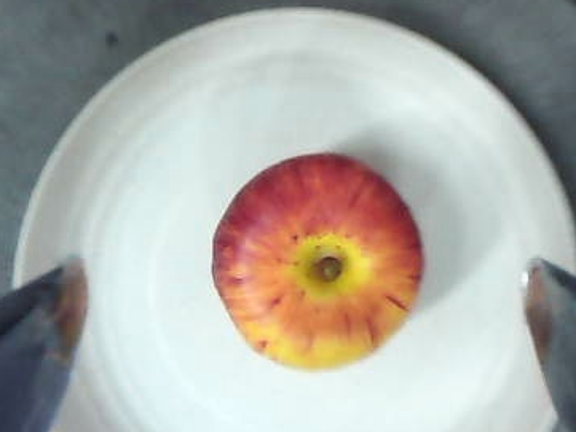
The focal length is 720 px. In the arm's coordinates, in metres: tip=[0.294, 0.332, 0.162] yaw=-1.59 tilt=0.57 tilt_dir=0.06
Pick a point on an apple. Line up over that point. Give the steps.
Apple: pixel (316, 260)
Spot straight below the gripper: (318, 281)
Gap right in the image ≈ -0.001 m
Gap up in the image ≈ 0.006 m
Image right, in the arm's axes = (cos(yaw), sin(yaw)) = (cos(-1.59), sin(-1.59)) = (-0.019, -1.000)
Image up, in the arm's axes = (-sin(yaw), cos(yaw)) = (1.000, -0.019)
Move = gap right · image right + gap up · image up = -0.001 · (-0.019, -1.000) + 0.006 · (1.000, -0.019) = (0.006, 0.001) m
Target = tip + move = (0.294, 0.332) + (0.006, 0.001) = (0.300, 0.333) m
Length of the move = √(0.006² + 0.001²) = 0.006 m
Lined up to begin with (within 0.02 m)? 0.006 < 0.02, so yes
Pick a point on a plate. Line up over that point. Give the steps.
Plate: pixel (155, 168)
Spot straight below the gripper: (318, 281)
Gap right in the image ≈ -0.065 m
Gap up in the image ≈ 0.042 m
Image right, in the arm's axes = (cos(yaw), sin(yaw)) = (cos(-1.59), sin(-1.59)) = (-0.019, -1.000)
Image up, in the arm's axes = (-sin(yaw), cos(yaw)) = (1.000, -0.019)
Move = gap right · image right + gap up · image up = -0.065 · (-0.019, -1.000) + 0.042 · (1.000, -0.019) = (0.043, 0.064) m
Target = tip + move = (0.294, 0.332) + (0.043, 0.064) = (0.337, 0.396) m
Length of the move = √(0.043² + 0.064²) = 0.077 m
Lined up to begin with (within 0.02 m)? 0.077 ≥ 0.02, so no
